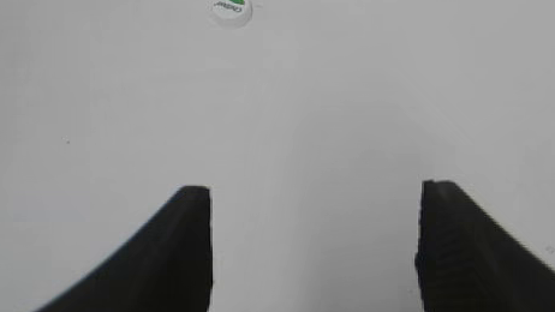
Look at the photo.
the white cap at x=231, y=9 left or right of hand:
left
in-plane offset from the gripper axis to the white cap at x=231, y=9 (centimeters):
6.3 left, 5.4 down
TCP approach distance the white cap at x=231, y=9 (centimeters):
36.7
